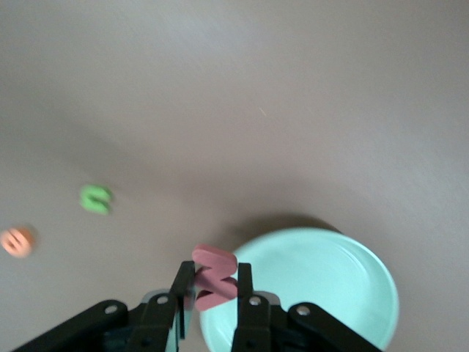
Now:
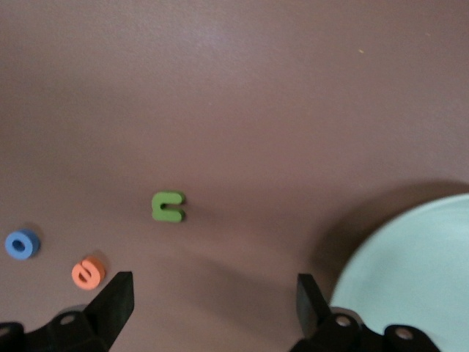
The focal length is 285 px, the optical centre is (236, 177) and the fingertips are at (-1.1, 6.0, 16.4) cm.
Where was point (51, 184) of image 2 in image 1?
out of view
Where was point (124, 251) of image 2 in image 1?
[53, 228]
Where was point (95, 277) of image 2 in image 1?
[25, 247]
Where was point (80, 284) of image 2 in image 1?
[10, 250]
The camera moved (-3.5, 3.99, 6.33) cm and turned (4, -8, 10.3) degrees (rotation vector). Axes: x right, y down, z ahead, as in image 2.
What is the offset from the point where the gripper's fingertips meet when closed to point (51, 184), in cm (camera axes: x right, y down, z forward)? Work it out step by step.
Same point in image 1: out of view, so can't triangulate
Depth by eye ≈ 23.5 cm
Right of the camera = (x − centre x) × depth / focal length = (51 − 236) × 23.5 / 285 = -15.3 cm
Down from the camera = (y − centre y) × depth / focal length = (184 − 177) × 23.5 / 285 = 0.6 cm
Offset = (right, down, depth) − fingertips = (-15.3, 0.6, 23.5) − (-1.1, 6.0, 16.4) = (-14.2, -5.4, 7.1) cm
Between the fingers? no
